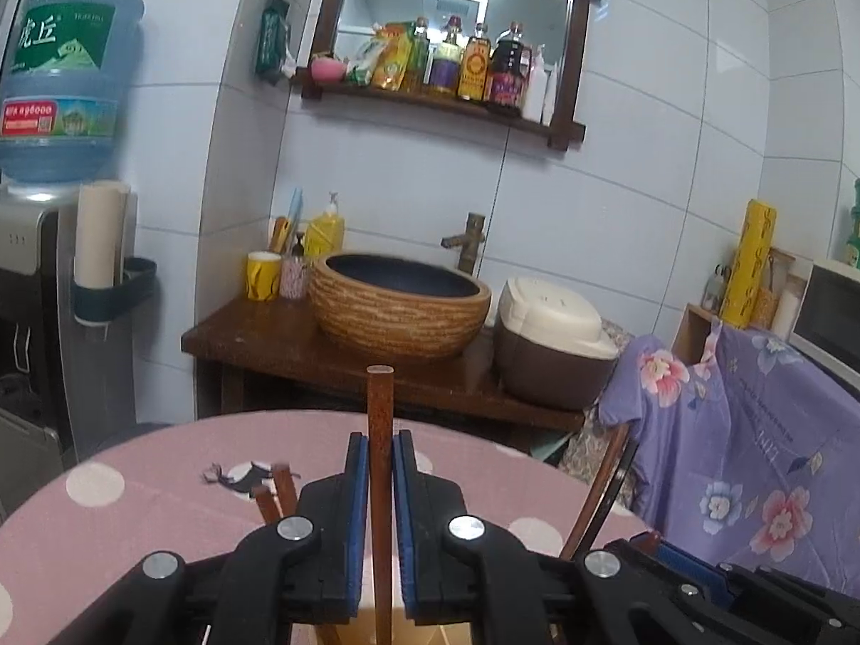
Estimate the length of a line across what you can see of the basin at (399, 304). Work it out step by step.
Real size ~ 35.5 cm
Opposite edges: (307, 296), (482, 325)
Apparent size = sqrt((482 - 307)**2 + (325 - 296)**2) = 177 px
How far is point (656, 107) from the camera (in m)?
0.941
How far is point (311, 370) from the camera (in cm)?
77.5
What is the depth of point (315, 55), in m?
0.938
